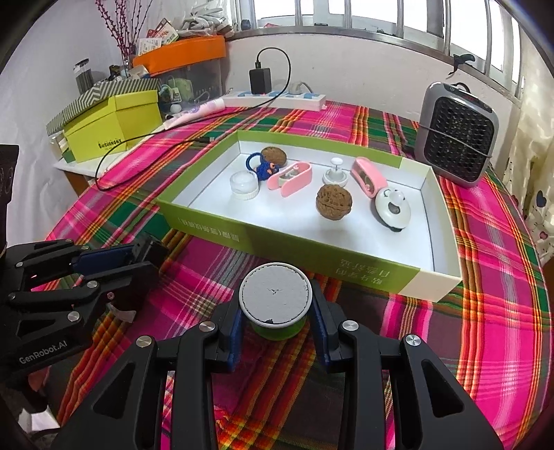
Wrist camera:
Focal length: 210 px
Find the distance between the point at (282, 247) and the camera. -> Somewhere near 13.9 cm.
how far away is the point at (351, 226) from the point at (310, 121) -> Approximately 26.1 cm.
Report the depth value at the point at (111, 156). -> About 34.7 cm.
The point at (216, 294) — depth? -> Estimated at 14.4 cm.
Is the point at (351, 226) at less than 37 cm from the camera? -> Yes.
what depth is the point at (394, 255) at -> About 15.4 cm.
